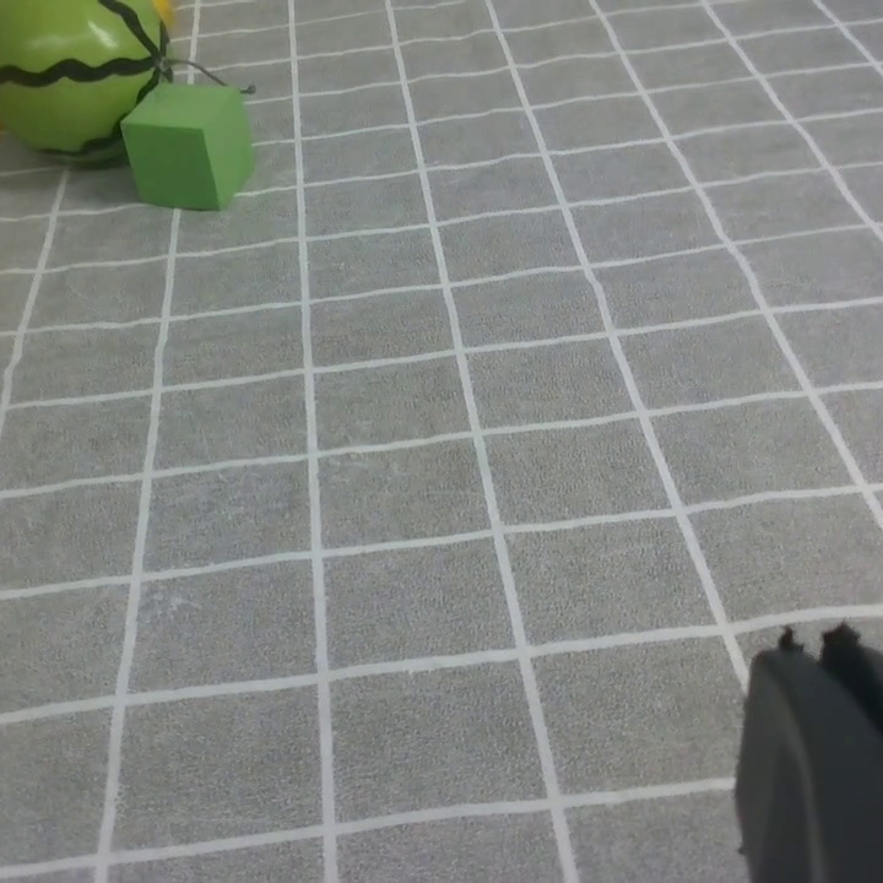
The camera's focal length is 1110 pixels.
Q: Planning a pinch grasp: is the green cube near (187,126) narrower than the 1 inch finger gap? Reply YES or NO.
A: NO
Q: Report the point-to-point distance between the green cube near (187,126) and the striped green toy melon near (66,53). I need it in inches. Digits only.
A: 2
